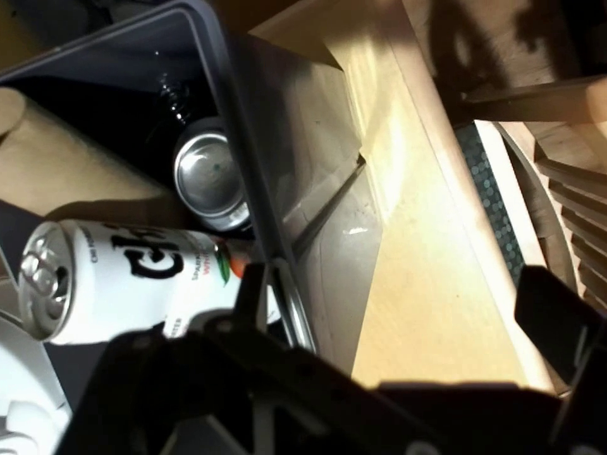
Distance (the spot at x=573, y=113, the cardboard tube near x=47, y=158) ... 41.1 centimetres
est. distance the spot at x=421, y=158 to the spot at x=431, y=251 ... 11.1 centimetres
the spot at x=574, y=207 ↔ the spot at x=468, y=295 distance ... 20.0 centimetres
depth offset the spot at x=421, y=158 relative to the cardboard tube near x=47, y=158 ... 31.0 centimetres
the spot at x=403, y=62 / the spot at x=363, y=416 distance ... 48.1 centimetres
